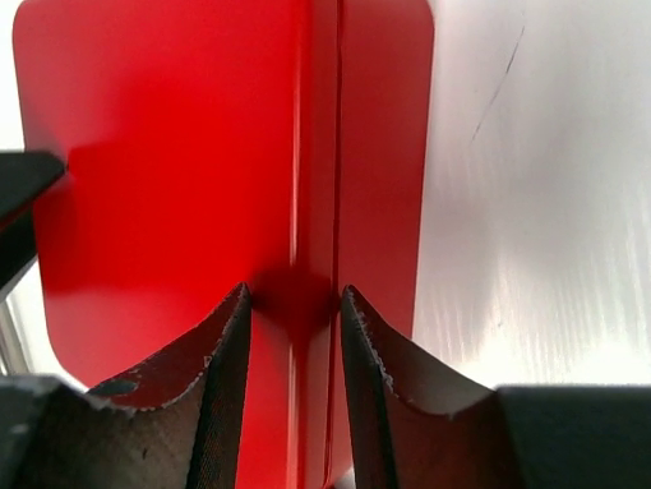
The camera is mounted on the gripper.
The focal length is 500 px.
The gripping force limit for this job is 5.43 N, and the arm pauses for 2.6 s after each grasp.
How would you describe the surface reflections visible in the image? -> Light reflects softly off the glossy object and the pale surface, with a bright glare toward the lower right.
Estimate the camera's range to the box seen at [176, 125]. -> approx. 15.8 centimetres
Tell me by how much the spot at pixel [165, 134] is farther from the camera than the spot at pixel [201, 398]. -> approx. 9.2 centimetres
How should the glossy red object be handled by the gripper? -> It should be gripped gently and steadily, since its smooth surface could slip or become scratched.
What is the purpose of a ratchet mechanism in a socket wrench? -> It allows the handle to turn the fastener in one direction while swinging back freely in the other, so the tool need not be repositioned.
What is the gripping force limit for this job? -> The gripping force limit for this job is 5.43 N.
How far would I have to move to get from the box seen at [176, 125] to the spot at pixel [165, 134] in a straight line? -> approx. 0.7 centimetres
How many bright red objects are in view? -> There is one bright red object in view.
